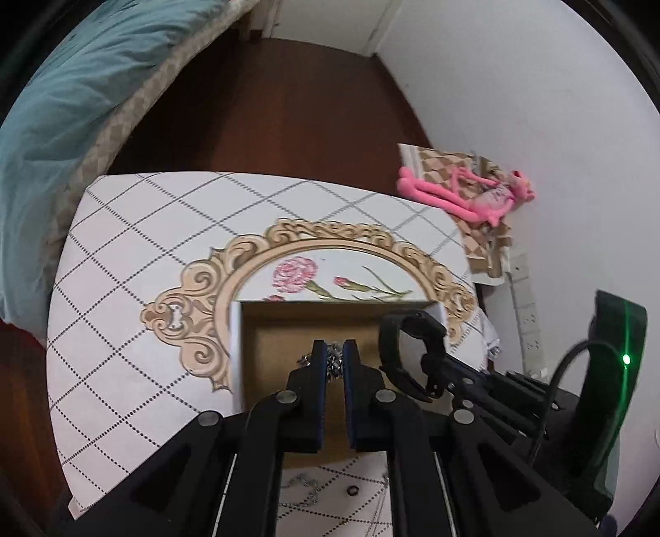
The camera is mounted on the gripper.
Q: How far is the spot at (545, 280) from the spot at (329, 320)? I need it in mm.
A: 752 millimeters.
Q: Is the camera more than 170 millimeters away from the spot at (232, 281)?
A: Yes.
Q: At what distance from the camera does the spot at (200, 160) appear? I need it in mm.
A: 748 millimeters.
Q: How far apart are the spot at (162, 224) and the spot at (130, 395) in real space, point to point? I need it in mm.
A: 181 millimeters.
Q: distance from camera to the spot at (545, 280)? I need it in mm.
A: 581 millimeters.
